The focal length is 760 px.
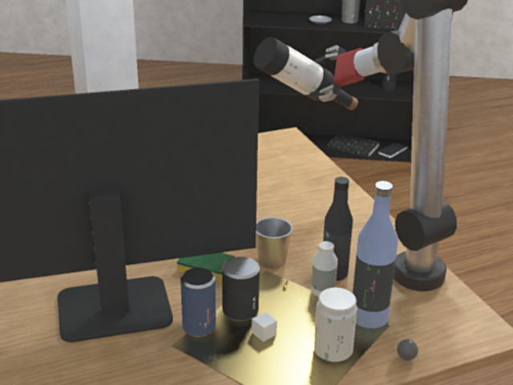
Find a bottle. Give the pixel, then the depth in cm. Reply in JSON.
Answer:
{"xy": [296, 70], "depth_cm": 171.2}

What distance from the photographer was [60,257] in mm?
1447

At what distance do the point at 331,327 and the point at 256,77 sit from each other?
2.310m

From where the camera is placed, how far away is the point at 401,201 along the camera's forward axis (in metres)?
3.162

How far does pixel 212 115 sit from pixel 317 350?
477 millimetres

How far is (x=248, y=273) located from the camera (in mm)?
1465

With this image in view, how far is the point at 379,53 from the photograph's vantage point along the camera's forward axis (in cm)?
158.8

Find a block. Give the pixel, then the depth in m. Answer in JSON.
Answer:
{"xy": [264, 326], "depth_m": 1.446}

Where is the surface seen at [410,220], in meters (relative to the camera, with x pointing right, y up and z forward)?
(0.316, -0.057, 1.556)

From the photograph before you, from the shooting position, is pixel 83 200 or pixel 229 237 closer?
pixel 83 200

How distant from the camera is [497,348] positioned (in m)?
1.457

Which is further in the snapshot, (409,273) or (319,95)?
(319,95)

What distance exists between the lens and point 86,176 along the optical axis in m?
1.380

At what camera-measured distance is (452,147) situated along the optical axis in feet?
11.869

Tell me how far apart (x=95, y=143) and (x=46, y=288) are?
411 millimetres

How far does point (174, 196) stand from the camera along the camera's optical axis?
1.448 m

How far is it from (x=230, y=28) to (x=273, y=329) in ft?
10.663

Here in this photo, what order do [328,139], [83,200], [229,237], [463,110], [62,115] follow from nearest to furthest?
1. [62,115]
2. [83,200]
3. [229,237]
4. [328,139]
5. [463,110]

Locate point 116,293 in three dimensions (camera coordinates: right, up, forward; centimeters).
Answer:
(-27.4, -19.8, 148.8)
